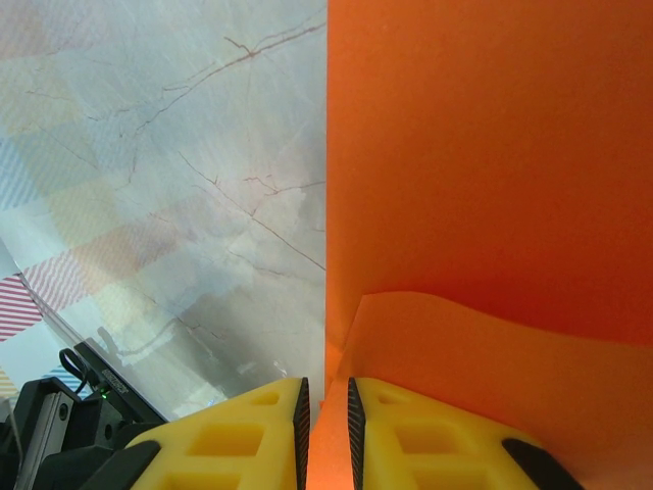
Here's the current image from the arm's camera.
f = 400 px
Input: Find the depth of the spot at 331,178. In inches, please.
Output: The spot at 331,178 sits about 3.1 inches away.
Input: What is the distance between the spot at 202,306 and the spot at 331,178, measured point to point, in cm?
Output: About 9.8 centimetres.
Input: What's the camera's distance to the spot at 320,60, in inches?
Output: 2.7 inches or so.
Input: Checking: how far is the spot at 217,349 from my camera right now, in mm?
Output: It's about 168 millimetres away.
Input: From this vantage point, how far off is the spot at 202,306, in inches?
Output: About 6.1 inches from the camera.
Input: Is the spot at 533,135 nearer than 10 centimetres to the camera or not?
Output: Yes.
